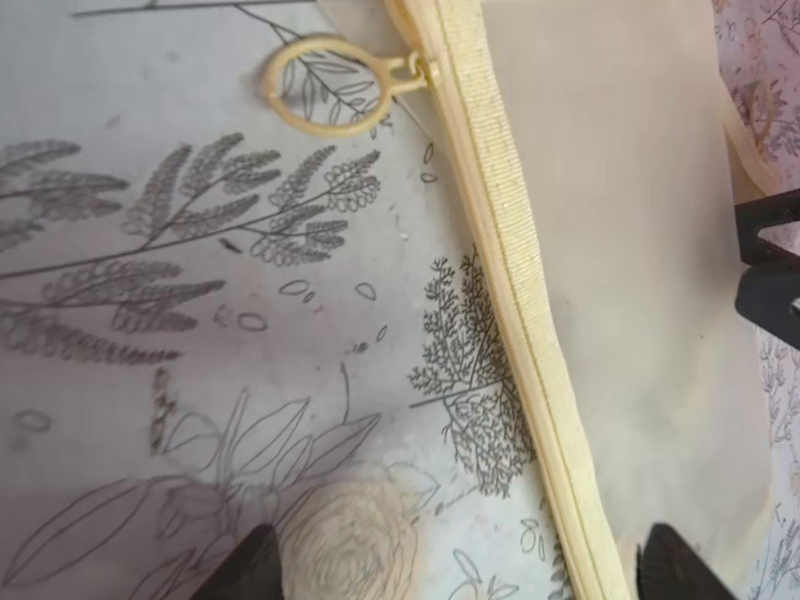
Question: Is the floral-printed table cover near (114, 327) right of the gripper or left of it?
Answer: Left

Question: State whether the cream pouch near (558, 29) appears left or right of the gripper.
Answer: Right

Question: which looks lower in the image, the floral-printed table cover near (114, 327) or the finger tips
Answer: The finger tips

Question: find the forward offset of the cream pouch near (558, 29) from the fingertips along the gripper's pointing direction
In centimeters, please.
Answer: 9.7 centimeters

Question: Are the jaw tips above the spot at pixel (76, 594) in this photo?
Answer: Yes

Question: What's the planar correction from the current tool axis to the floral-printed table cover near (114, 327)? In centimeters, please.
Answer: Left 5.9 centimeters / up 3.8 centimeters

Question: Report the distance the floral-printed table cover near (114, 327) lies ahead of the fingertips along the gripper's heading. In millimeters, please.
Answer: 10 millimeters

